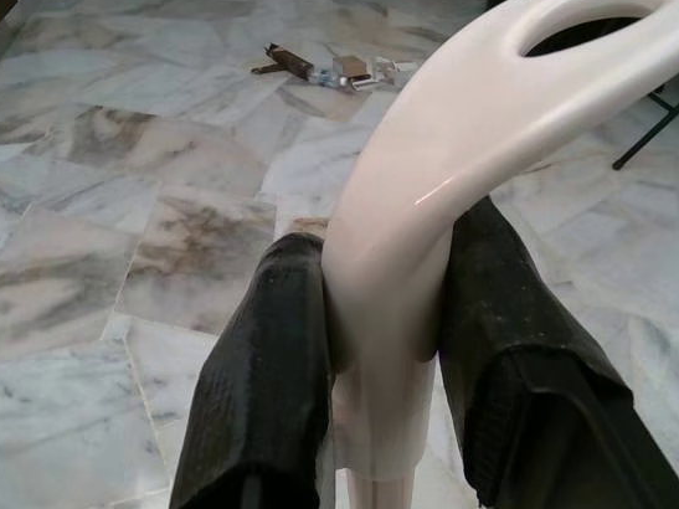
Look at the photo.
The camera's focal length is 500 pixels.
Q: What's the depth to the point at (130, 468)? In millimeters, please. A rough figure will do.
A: 783 millimeters
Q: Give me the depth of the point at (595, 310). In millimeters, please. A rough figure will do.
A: 1022 millimeters
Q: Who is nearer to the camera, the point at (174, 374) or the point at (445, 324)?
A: the point at (445, 324)
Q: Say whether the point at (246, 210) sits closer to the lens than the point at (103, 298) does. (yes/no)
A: no
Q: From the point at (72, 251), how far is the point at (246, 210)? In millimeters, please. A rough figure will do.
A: 404 millimeters
